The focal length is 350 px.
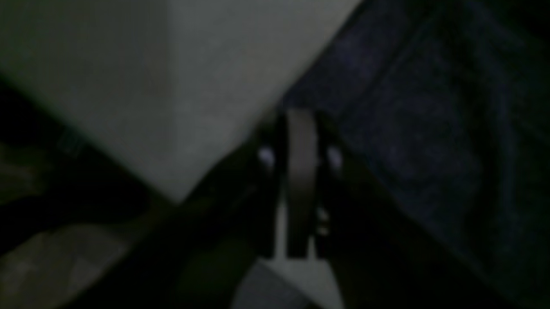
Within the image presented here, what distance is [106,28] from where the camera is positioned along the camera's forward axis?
0.489 feet

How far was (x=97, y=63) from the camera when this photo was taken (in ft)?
0.50

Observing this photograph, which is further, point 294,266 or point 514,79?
point 294,266

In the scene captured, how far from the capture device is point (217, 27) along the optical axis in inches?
5.67

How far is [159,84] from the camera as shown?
15.0 centimetres

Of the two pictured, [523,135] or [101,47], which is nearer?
[523,135]

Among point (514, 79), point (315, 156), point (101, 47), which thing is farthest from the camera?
point (101, 47)

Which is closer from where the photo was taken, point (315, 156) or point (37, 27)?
point (315, 156)

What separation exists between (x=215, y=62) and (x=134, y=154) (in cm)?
5.4

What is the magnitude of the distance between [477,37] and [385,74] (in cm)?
3.6

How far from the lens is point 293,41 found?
14.1 cm

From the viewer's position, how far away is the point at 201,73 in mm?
147

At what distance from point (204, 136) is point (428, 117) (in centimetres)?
9.1

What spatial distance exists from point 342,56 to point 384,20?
2.1 centimetres

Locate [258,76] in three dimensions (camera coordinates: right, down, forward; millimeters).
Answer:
(-6, -32, 145)

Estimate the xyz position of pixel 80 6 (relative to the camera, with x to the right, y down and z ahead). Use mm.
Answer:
(-81, -62, 149)

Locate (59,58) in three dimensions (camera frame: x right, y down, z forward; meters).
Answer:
(-0.092, -0.041, 0.153)

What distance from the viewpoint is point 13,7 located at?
0.15 metres

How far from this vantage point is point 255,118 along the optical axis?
14.7cm

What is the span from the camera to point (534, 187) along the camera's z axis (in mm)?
130

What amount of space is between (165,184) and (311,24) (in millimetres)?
91

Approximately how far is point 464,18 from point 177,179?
0.13 m

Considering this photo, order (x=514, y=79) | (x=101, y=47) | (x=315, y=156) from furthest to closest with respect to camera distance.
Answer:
(x=101, y=47)
(x=514, y=79)
(x=315, y=156)
